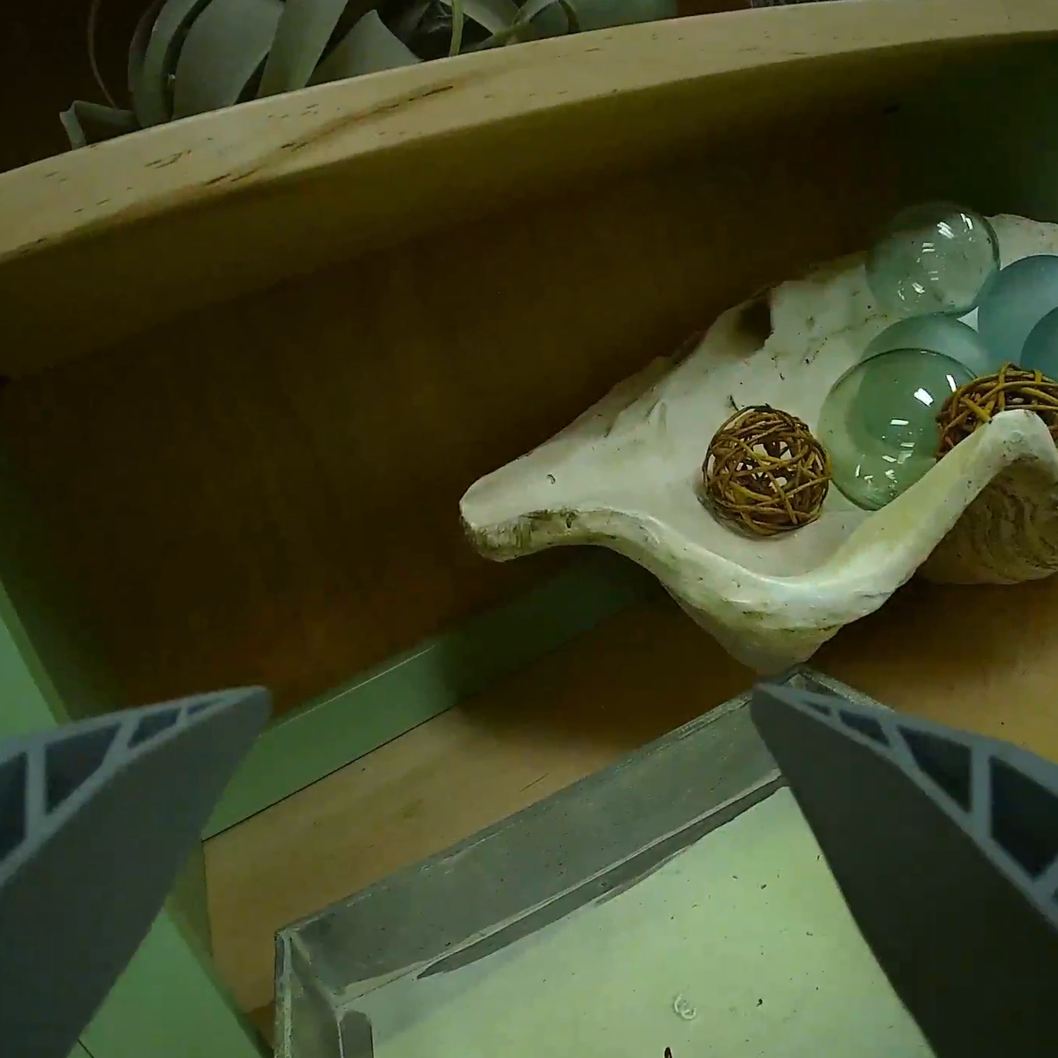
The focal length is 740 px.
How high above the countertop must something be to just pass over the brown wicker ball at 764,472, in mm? Measured up from the countertop, the highest point of the brown wicker ball at 764,472 is at 143 mm.
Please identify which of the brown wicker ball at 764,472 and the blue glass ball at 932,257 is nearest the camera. Comparing how far the brown wicker ball at 764,472 and the blue glass ball at 932,257 are from the camera, the nearer is the brown wicker ball.
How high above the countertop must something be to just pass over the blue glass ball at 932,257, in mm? Measured up from the countertop, the highest point of the blue glass ball at 932,257 is at 224 mm.
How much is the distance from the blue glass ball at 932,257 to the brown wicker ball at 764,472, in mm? The 3D distance between the blue glass ball at 932,257 and the brown wicker ball at 764,472 comes to 246 mm.
